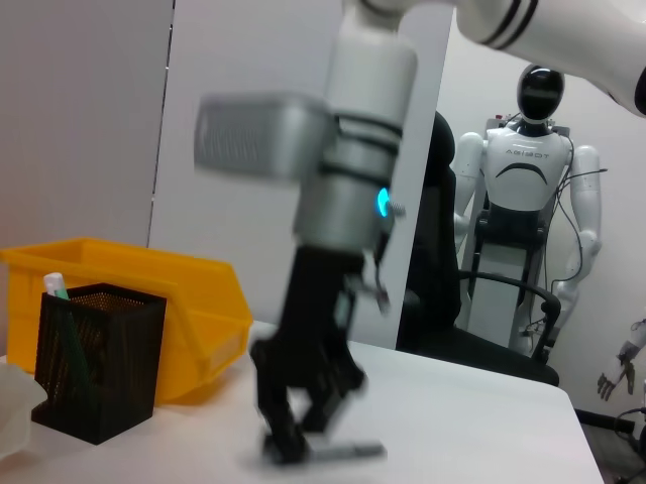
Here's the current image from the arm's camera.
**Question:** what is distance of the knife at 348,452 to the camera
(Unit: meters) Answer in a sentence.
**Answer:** Along the camera's viewing axis, the knife at 348,452 is 0.531 meters out.

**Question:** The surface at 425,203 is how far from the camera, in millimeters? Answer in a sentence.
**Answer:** Measured from the camera, the surface at 425,203 is 1979 millimeters away.

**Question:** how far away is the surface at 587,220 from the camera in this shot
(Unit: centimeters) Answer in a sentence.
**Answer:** The surface at 587,220 appears at a camera distance of 228.5 centimeters.

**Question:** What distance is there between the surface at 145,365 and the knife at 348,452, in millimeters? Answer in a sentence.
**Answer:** In the real scene, the surface at 145,365 and the knife at 348,452 are separated by 188 millimeters, point to point.

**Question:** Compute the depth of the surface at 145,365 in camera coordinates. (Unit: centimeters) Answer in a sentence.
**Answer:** From the lens, the surface at 145,365 is about 52.3 centimeters away.

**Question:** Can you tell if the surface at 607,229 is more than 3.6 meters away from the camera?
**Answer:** no

